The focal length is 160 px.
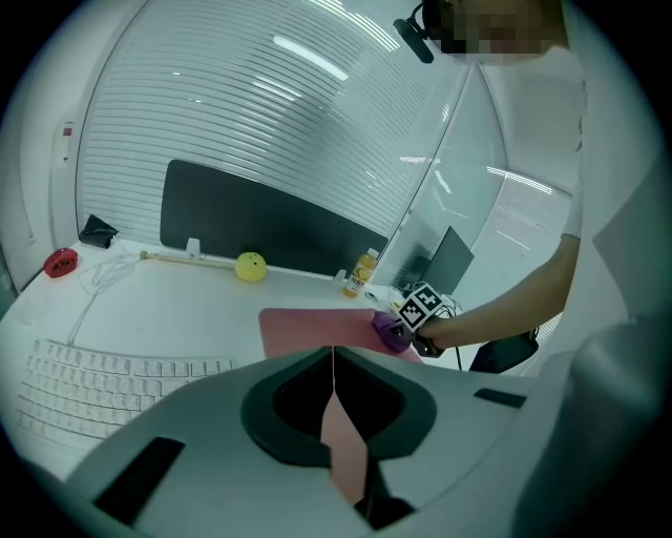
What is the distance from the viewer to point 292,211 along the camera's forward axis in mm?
441

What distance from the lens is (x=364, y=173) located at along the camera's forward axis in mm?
503

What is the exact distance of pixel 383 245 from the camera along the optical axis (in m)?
0.683

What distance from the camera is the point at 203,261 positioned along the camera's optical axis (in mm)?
374

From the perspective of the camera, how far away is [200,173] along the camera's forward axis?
280 millimetres

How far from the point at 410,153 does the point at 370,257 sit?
1.544 ft

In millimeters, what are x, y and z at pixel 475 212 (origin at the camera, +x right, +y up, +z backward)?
(1185, 486, -1021)

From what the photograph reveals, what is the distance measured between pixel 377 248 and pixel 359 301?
0.805 ft

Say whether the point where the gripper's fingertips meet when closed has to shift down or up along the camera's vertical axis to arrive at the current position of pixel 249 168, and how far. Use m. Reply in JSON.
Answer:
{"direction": "up", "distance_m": 0.325}

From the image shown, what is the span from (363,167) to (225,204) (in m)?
0.449

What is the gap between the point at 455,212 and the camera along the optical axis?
0.875 metres

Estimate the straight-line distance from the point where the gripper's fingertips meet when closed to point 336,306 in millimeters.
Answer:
400

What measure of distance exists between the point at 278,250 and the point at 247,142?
32.3 cm

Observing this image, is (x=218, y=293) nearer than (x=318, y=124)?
Yes

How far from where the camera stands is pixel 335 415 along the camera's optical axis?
21.0cm

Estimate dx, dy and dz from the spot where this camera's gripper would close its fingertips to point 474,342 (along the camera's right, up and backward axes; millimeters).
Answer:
(263, -84, -121)

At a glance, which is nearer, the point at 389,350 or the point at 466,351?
the point at 389,350

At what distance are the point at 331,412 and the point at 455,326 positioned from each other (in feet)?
0.916

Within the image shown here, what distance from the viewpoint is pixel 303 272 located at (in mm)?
581

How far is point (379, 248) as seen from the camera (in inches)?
26.84

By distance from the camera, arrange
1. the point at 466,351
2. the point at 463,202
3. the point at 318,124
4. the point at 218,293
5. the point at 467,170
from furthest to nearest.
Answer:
the point at 463,202, the point at 467,170, the point at 466,351, the point at 318,124, the point at 218,293

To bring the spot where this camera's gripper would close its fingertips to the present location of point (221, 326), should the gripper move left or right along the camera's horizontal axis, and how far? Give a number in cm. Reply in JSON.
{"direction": "left", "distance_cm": 22.4}

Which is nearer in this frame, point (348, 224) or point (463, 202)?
point (348, 224)

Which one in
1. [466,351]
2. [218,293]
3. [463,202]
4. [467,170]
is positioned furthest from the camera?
[463,202]

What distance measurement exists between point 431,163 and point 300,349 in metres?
0.889

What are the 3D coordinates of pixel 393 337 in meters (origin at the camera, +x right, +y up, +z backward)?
(0.175, -0.196, -0.428)

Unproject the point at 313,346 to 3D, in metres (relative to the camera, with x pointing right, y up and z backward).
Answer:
(-0.043, -0.165, -0.326)
